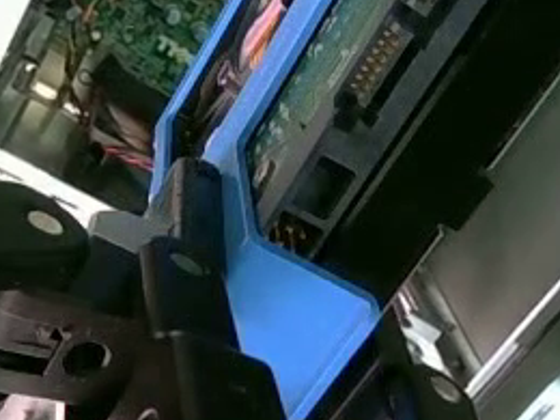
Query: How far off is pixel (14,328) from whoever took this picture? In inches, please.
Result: About 4.0 in.
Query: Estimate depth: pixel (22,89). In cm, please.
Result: About 41.2 cm.
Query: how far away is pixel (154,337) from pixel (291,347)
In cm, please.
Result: About 3.6 cm.
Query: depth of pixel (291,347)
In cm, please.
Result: About 13.1 cm.
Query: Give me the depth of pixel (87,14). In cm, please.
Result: About 43.7 cm.
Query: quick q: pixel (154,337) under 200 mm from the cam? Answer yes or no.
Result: Yes.
